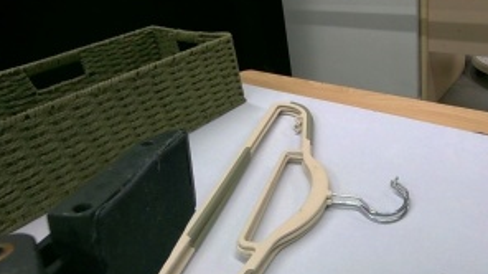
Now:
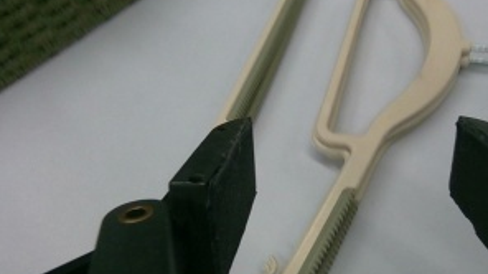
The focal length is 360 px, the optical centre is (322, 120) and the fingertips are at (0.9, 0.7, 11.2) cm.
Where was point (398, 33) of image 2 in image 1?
[298, 186]
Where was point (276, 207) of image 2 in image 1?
out of view
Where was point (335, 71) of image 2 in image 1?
[255, 208]
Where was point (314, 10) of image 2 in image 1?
[250, 172]
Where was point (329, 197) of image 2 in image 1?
out of view
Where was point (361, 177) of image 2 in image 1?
[258, 264]
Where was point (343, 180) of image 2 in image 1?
[247, 266]
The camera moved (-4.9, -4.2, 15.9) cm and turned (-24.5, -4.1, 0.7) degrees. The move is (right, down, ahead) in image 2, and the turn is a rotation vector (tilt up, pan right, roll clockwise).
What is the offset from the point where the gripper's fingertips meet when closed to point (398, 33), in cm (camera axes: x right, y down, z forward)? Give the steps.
Same point in image 1: (298, 186)
Lens distortion: small
Corrected for the turn = (298, 186) rotated by (24.5, 4.1, -0.7) degrees = (324, 30)
Disparity in x = 324 - 398 = -74 px
Pixels from centre = 324 - 322 = 2 px
Depth = (focal length * move right - pixels from centre * move ahead) / disparity = (360 * (-4.9) - 2 * 15.9) / (-74) = (-1764 - 31.8) / (-74) = -1795.8 / (-74) = 24.3 cm
Right of the camera = (x - centre x) * depth / focal length = (398 - 322) * 24.3 / 360 = 5.1 cm
Down from the camera = (y - centre y) * depth / focal length = (33 - 120) * 24.3 / 360 = -5.9 cm
Offset = (right, down, depth) - fingertips = (5.1, -5.9, 24.3) - (0.9, 0.7, 11.2) = (4.2, -6.6, 13.1) cm
Is that point where the fingertips would close? no
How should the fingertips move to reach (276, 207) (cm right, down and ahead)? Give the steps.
Same point in image 1: out of view, so can't triangulate
Depth: about 18.2 cm
Right of the camera = (x - centre x) * depth / focal length = (276 - 322) * 18.2 / 360 = -2.3 cm
Down from the camera = (y - centre y) * depth / focal length = (207 - 120) * 18.2 / 360 = 4.4 cm
Offset = (right, down, depth) - fingertips = (-2.3, 4.4, 18.2) - (0.9, 0.7, 11.2) = (-3.2, 3.7, 7.0) cm
Is that point where the fingertips would close? no
